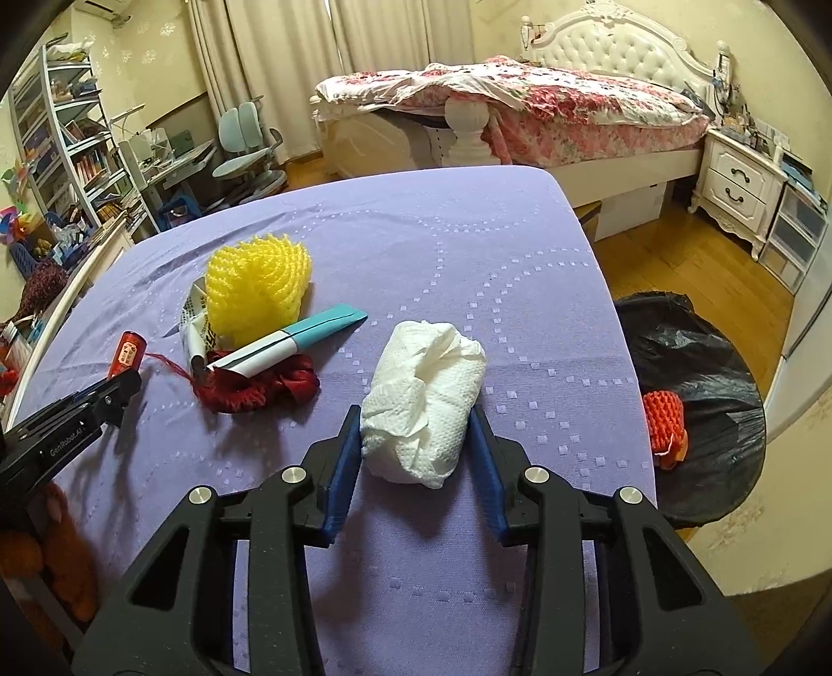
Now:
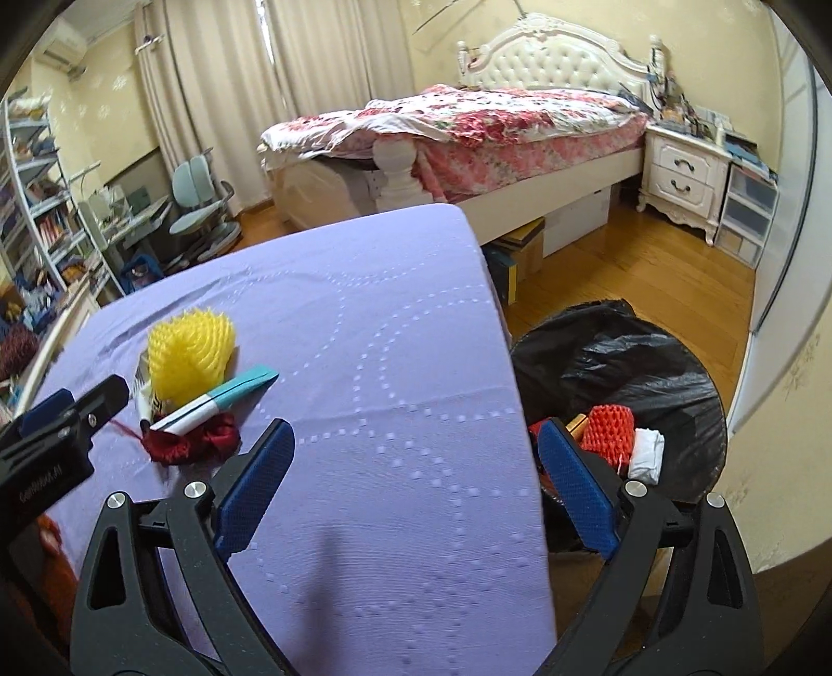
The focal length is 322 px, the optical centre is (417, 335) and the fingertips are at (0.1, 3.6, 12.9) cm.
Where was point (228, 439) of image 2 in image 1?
[304, 385]
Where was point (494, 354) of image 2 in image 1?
[612, 322]
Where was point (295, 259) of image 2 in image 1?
[376, 200]
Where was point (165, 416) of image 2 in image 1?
[227, 353]
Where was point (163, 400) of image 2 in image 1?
[217, 335]
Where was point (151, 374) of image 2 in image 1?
[208, 304]
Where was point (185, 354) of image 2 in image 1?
[259, 282]
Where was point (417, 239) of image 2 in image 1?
[515, 196]
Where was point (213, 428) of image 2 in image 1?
[288, 371]
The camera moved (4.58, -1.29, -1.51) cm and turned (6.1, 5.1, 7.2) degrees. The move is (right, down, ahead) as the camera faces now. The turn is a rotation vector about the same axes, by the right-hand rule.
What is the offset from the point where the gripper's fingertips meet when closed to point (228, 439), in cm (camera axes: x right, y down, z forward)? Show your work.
Match in image 1: (304, 385)
Lens distortion: too large to triangulate
Depth by eye ≈ 15.3 cm
Right of the camera ≈ -10.8 cm
Down from the camera ≈ 5.9 cm
Offset = (right, down, depth) - fingertips = (-10.8, 5.9, 15.3) - (0.1, 3.6, 12.9) = (-10.9, 2.3, 2.4) cm
Would closing now pinch that exact spot? no
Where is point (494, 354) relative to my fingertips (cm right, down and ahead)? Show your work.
Match in image 1: (612, 322)
Lens distortion: too large to triangulate
Depth by eye ≈ 17.2 cm
Right of the camera = (x - centre x) * depth / focal length = (494 - 417) * 17.2 / 322 = 4.1 cm
Down from the camera = (y - centre y) * depth / focal length = (354 - 335) * 17.2 / 322 = 1.0 cm
Offset = (right, down, depth) - fingertips = (4.1, 1.0, 17.2) - (0.1, 3.6, 12.9) = (4.0, -2.6, 4.3) cm
Would closing now pinch that exact spot? no
